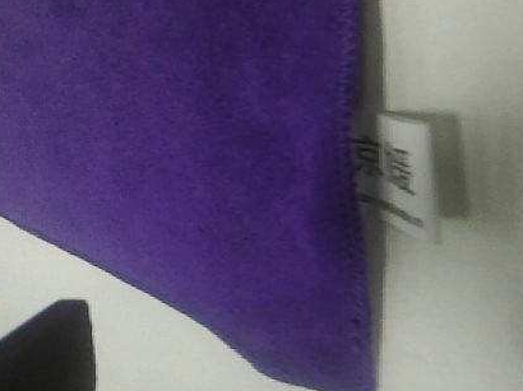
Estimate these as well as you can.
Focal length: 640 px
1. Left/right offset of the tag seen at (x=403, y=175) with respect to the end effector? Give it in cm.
Right 1.6 cm
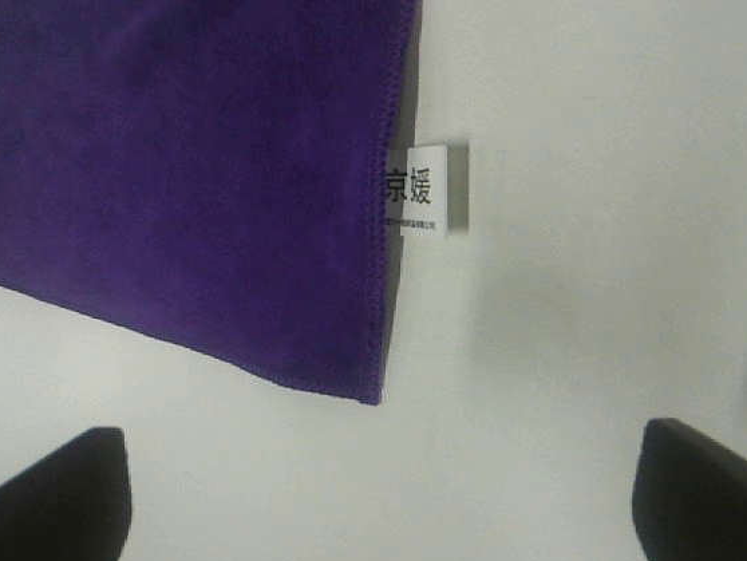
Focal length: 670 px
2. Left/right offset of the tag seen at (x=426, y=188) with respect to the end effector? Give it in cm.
Right 1.3 cm
